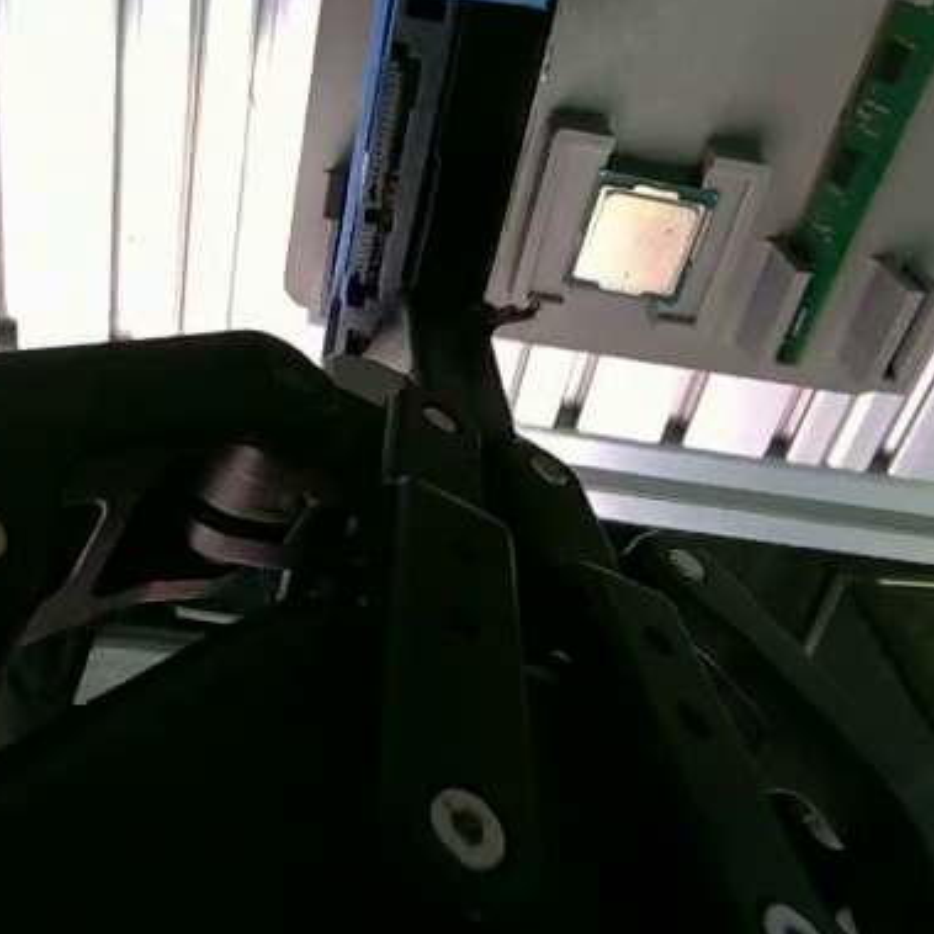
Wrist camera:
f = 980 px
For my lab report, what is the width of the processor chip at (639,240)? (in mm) 33
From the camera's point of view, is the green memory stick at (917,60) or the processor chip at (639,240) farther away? processor chip
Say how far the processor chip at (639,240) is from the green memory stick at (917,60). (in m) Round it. 0.08
